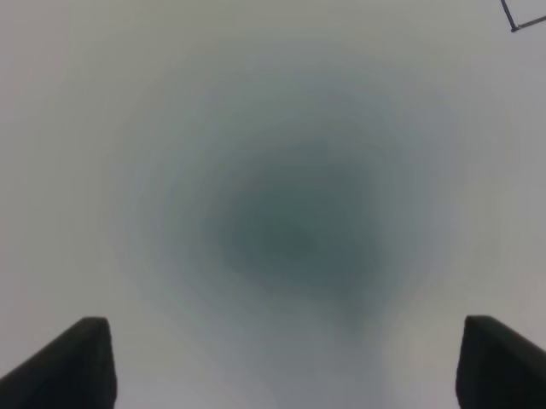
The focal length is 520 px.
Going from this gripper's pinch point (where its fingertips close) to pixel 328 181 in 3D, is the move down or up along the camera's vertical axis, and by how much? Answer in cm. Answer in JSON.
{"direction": "up", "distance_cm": 4.8}

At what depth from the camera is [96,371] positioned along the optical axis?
0.354 feet

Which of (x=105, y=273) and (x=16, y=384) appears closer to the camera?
(x=16, y=384)

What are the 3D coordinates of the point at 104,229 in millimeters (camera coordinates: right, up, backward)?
(-122, -15, -368)

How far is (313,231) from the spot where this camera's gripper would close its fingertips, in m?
0.23

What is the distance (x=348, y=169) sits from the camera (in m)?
0.35

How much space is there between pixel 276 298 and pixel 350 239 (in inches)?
2.56

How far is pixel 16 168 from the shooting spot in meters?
0.37

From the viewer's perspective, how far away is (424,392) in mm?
351

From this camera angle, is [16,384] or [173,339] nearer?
[16,384]

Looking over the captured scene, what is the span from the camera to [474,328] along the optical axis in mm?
114

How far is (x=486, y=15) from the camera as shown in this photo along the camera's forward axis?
0.34m

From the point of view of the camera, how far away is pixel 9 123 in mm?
372

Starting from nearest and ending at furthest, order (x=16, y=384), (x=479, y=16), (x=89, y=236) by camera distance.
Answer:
(x=16, y=384) < (x=479, y=16) < (x=89, y=236)

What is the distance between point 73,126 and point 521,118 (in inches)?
12.05

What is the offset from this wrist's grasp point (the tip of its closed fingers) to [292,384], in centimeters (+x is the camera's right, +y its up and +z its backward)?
(0.7, -9.2, -23.4)

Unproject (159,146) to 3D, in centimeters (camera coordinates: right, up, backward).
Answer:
(-8.3, 4.3, -36.4)

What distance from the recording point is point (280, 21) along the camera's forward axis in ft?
1.17

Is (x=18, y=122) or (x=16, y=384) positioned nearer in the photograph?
(x=16, y=384)

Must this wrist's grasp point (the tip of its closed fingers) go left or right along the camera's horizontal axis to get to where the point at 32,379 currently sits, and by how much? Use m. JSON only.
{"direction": "left", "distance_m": 0.046}

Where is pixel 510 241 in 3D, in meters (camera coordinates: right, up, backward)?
(0.154, -0.022, -0.346)

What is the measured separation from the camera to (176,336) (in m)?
0.36

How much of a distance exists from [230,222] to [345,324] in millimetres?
106

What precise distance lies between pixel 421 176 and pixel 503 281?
0.289ft

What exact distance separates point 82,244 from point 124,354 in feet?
0.27

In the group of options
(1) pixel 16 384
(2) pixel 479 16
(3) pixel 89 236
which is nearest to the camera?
(1) pixel 16 384

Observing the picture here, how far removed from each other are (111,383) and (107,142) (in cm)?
27.5
